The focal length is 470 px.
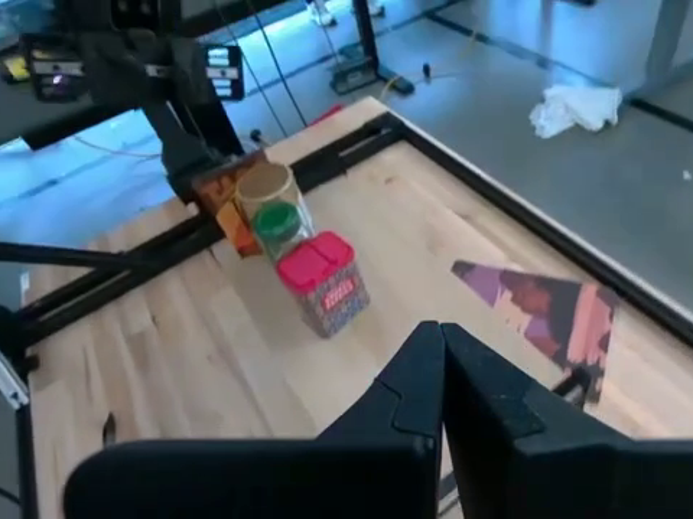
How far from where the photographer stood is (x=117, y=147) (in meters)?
2.950

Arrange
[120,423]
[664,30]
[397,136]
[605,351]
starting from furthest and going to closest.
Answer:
[664,30]
[397,136]
[120,423]
[605,351]

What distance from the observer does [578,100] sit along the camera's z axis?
2.045 meters

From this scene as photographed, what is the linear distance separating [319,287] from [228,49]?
26.6 cm

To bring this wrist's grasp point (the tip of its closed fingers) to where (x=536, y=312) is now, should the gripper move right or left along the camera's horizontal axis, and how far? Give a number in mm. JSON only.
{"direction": "right", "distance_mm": 224}

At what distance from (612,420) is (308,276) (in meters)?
0.369

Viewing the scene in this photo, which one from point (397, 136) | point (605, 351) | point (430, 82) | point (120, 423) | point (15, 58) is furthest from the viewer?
point (430, 82)

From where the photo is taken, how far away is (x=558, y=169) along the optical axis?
1.891m

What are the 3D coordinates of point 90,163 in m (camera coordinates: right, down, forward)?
(-1.488, -0.563, 2.888)

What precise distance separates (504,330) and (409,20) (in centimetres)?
324.7

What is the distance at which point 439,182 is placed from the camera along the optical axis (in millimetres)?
801

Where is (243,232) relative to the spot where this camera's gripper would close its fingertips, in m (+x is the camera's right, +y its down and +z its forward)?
(-0.137, -0.049, 0.432)

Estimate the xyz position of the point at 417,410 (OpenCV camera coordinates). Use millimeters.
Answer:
(10, 21, 63)

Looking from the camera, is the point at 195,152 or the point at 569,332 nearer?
the point at 569,332

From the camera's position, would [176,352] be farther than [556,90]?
No

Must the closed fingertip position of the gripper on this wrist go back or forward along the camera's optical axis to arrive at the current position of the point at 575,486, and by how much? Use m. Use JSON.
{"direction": "back", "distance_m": 0.067}

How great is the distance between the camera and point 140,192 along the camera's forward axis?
2570 mm

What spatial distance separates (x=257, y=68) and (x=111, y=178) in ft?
3.826

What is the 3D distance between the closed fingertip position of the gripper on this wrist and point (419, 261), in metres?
0.403

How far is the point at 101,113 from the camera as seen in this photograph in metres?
1.007

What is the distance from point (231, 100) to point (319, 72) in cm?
263.6

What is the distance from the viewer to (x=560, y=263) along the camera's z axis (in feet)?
2.067

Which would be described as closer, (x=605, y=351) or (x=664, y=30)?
(x=605, y=351)

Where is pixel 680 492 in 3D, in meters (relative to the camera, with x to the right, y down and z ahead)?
(0.025, 0.018, 0.032)

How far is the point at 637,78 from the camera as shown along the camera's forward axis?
214.3cm

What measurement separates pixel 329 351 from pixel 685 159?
6.484ft

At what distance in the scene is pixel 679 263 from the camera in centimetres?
147.1
